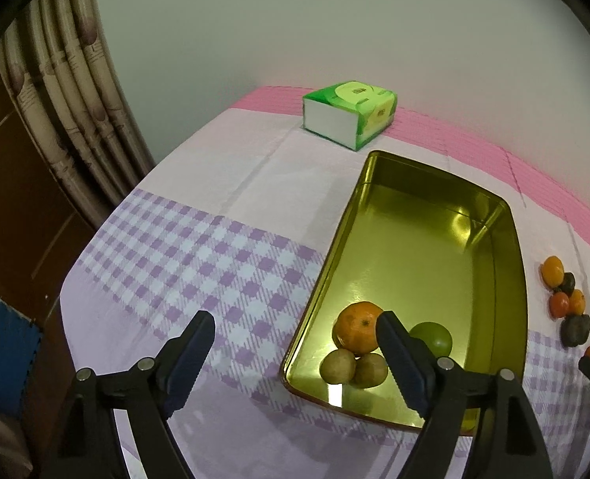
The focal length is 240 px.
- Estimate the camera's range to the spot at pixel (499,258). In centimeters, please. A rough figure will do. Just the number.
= 19
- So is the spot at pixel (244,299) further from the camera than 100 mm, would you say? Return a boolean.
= True
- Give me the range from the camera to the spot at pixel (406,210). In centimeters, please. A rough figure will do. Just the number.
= 25
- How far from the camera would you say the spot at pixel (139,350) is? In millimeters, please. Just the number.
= 168
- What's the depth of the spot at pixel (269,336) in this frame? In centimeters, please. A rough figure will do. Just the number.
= 18
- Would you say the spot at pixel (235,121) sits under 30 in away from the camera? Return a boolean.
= True
